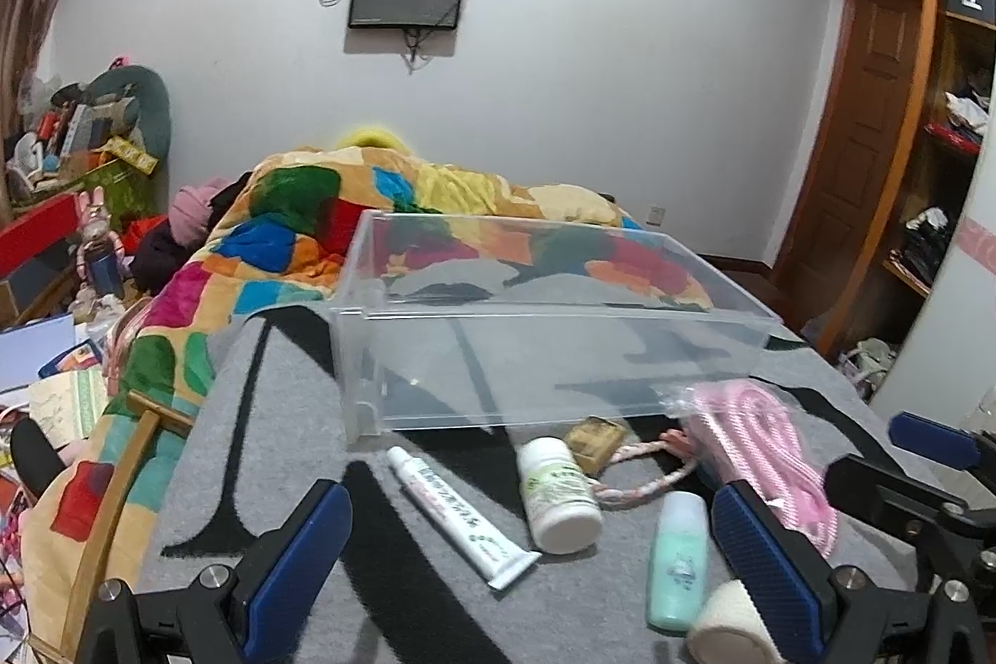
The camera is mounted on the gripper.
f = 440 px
1. Is it a mistake to try to cover the white pill bottle at 561,508 with a cloth cut exactly to the outline of the box at 458,322?
A. yes
B. no
B
2. Set down on a tray, which would leave more free space on it, the white pill bottle at 561,508 or the box at 458,322?
A. the white pill bottle
B. the box
A
